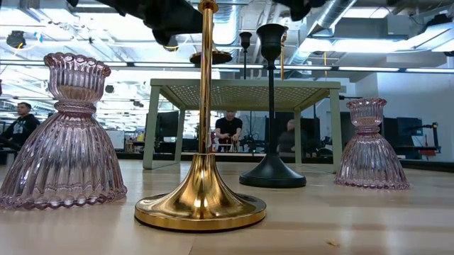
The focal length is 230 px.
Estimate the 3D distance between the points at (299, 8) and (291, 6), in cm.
1.4
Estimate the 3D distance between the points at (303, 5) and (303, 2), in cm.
0.5
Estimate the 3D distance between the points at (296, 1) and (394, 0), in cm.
14.5
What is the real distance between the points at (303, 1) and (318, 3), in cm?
3.8
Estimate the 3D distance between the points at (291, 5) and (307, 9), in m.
0.06
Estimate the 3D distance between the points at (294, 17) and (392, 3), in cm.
14.9
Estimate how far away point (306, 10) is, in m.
0.41
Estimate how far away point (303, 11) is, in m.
0.41
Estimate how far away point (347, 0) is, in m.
0.37
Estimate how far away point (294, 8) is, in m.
0.38
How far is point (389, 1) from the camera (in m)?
0.36
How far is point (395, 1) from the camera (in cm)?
35.1
